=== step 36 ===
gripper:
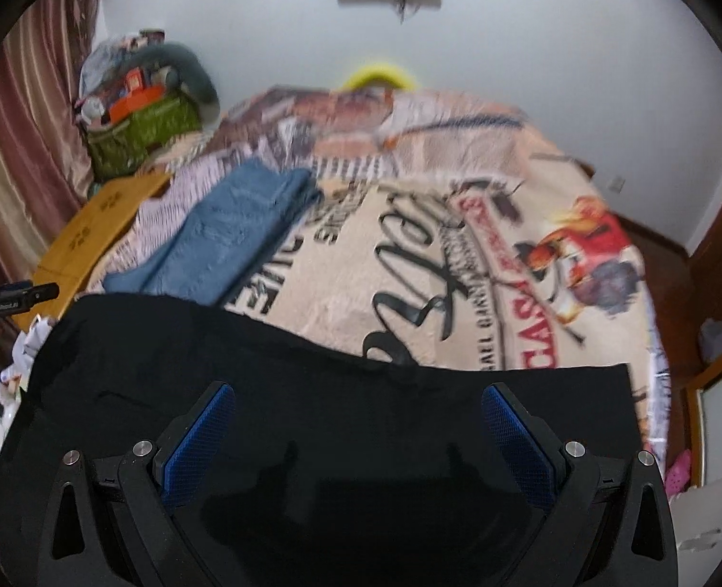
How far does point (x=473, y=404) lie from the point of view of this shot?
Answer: Estimated at 18.8 cm.
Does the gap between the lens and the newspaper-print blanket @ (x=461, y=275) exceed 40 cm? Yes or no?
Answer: No.
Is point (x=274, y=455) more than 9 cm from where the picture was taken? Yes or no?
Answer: Yes.
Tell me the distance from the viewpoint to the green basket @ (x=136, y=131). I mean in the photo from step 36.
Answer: The depth is 90.6 cm.
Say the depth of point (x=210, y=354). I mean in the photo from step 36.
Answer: About 21.2 cm.
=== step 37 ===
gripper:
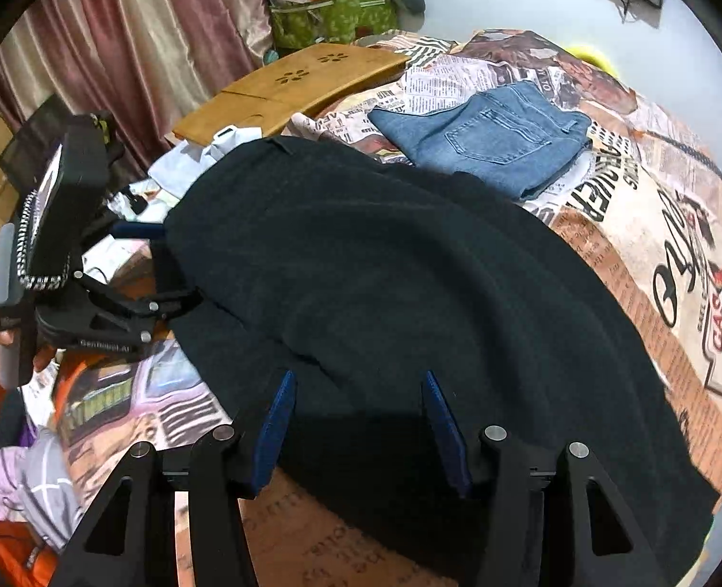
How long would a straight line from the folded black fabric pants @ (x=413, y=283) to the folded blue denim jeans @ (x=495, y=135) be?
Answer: Looks like 31.1 cm.
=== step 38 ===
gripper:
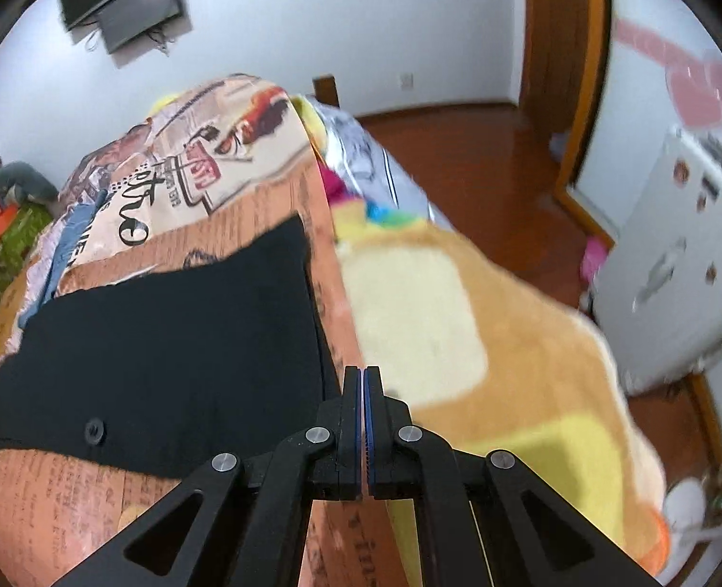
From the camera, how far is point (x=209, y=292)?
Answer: Approximately 20.7 cm.
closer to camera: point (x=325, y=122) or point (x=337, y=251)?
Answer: The closer one is point (x=337, y=251).
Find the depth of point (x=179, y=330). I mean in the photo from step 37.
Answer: 16.3 cm or so.
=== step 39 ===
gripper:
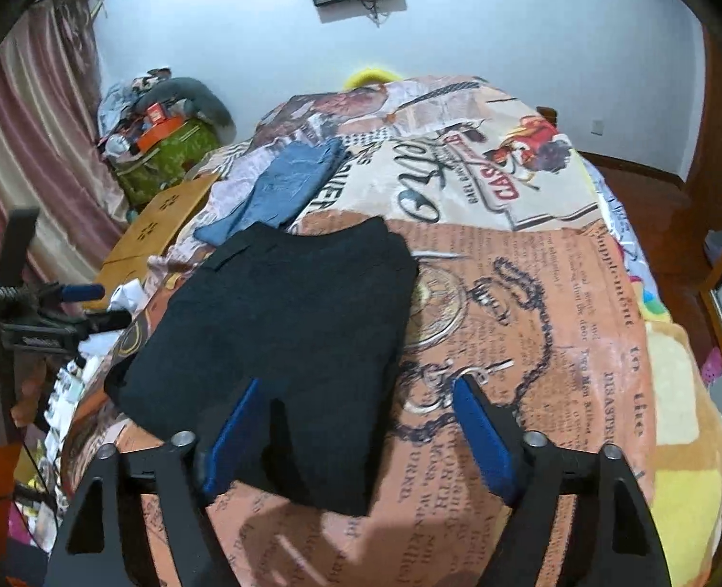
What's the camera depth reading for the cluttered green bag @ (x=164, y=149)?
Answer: Roughly 115.0 cm.
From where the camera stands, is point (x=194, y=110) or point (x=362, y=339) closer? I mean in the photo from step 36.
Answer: It looks like point (x=362, y=339) is nearer.
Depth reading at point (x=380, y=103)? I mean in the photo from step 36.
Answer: It's about 48.9 cm away.
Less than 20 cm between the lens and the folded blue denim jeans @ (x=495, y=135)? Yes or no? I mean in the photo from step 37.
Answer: No.
